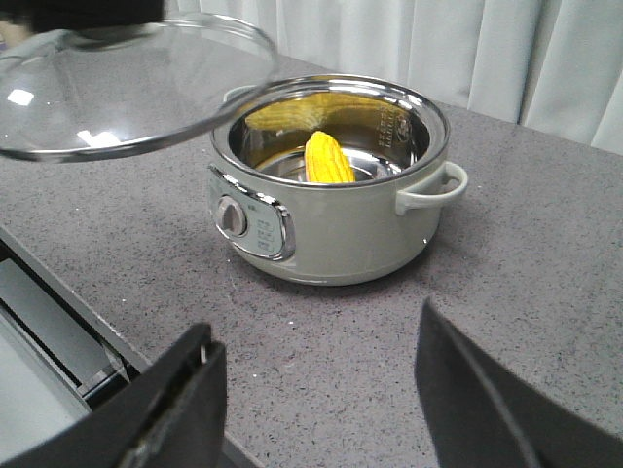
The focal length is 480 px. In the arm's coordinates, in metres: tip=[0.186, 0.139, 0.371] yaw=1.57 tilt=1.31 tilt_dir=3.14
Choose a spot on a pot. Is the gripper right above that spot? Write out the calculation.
Pot: pixel (329, 234)
Going straight down, the gripper lands: below the picture
Error right in the picture ≈ 0.011 m
Error up in the picture ≈ 0.256 m
Picture right, in the arm's axes = (cos(yaw), sin(yaw)) = (cos(1.57), sin(1.57)) = (0.001, 1.000)
Picture up, in the arm's axes = (-sin(yaw), cos(yaw)) = (-1.000, 0.001)
Move = error right × picture right + error up × picture up = 0.011 × (0.001, 1.000) + 0.256 × (-1.000, 0.001) = (-0.256, 0.011) m
Target = tip + move = (0.186, 0.139) + (-0.256, 0.011) = (-0.070, 0.150) m
Distance to move = √((-0.256)² + 0.011²) = 0.256 m
Lined up (within 0.02 m)? 0.256 ≥ 0.02, so no
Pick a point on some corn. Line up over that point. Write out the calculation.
Corn: pixel (327, 166)
Going straight down, the gripper lands: below the picture
Error right in the picture ≈ 0.013 m
Error up in the picture ≈ 0.360 m
Picture right, in the arm's axes = (cos(yaw), sin(yaw)) = (cos(1.57), sin(1.57)) = (0.001, 1.000)
Picture up, in the arm's axes = (-sin(yaw), cos(yaw)) = (-1.000, 0.001)
Move = error right × picture right + error up × picture up = 0.013 × (0.001, 1.000) + 0.360 × (-1.000, 0.001) = (-0.360, 0.013) m
Target = tip + move = (0.186, 0.139) + (-0.360, 0.013) = (-0.174, 0.152) m
Distance to move = √((-0.360)² + 0.013²) = 0.360 m
Already lined up (within 0.02 m)? 0.360 ≥ 0.02, so no
